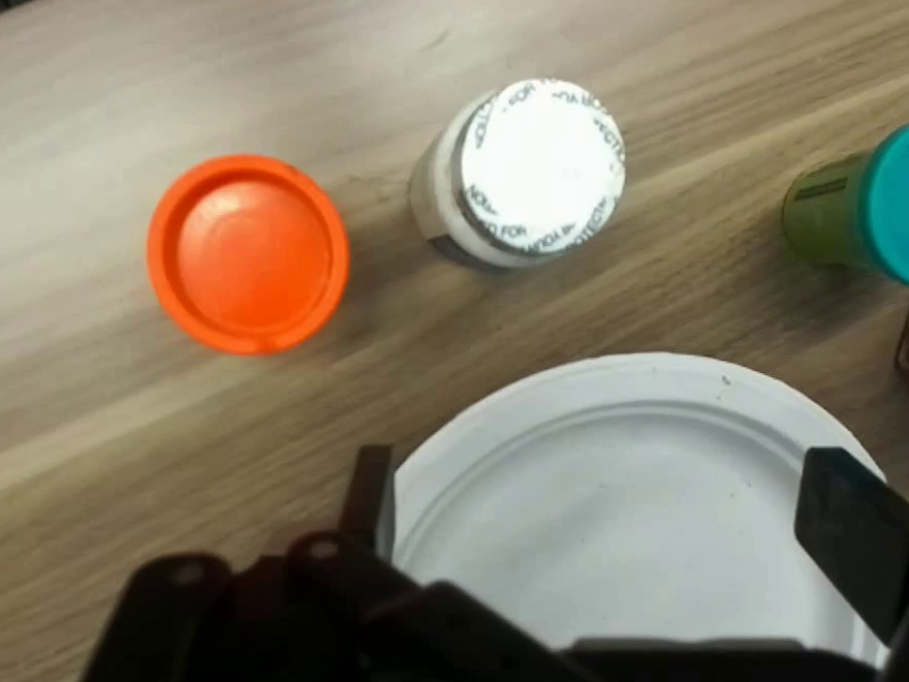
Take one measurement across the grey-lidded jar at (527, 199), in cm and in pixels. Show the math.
Actual size ≈ 4.0 cm
Opposite edges: (484, 96), (552, 258)
Size in pixels = √((552 − 484)² + (258 − 96)²) = 176 px
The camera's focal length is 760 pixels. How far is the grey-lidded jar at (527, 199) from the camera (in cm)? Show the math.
Depth = focal length × actual size ÷ size in pixels = 760 × 4.0 ÷ 176 = 17.3 cm
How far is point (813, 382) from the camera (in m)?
0.29
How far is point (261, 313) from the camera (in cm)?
20.1
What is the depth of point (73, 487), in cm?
24.9
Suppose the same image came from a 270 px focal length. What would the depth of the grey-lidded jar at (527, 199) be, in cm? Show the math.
Depth = focal length × actual size ÷ size in pixels = 270 × 4.0 ÷ 176 = 6.1 cm
